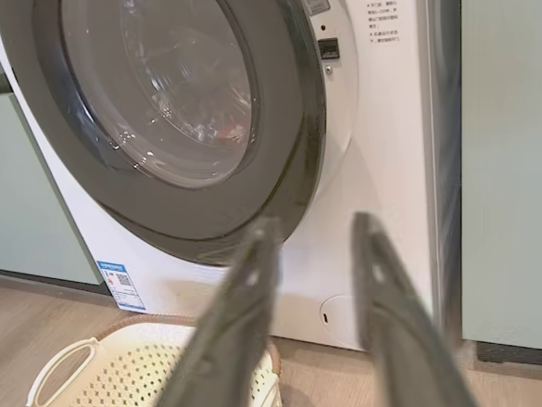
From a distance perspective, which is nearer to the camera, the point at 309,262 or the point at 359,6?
the point at 359,6

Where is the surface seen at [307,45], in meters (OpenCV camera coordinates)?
(0.033, -0.146, 0.408)

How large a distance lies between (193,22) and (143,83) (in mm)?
139

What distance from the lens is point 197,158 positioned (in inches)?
24.54

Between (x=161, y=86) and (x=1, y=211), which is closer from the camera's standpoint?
(x=161, y=86)

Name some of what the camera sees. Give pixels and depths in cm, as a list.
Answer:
- door [27,6]: 56.0 cm

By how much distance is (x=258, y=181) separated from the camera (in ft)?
1.802

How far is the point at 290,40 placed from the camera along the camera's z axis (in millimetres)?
414

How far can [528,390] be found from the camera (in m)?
0.620

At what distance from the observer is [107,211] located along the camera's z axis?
2.328ft

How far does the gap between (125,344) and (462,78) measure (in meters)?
0.586

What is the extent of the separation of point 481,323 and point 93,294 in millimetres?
814

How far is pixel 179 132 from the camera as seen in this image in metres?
0.629

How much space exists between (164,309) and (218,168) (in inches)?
14.72

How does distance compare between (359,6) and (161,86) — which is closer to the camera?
(359,6)

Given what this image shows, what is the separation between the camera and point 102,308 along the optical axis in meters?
1.004

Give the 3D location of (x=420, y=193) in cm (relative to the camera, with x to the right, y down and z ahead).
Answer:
(17.1, -1.0, 50.6)

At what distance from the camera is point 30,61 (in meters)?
0.609
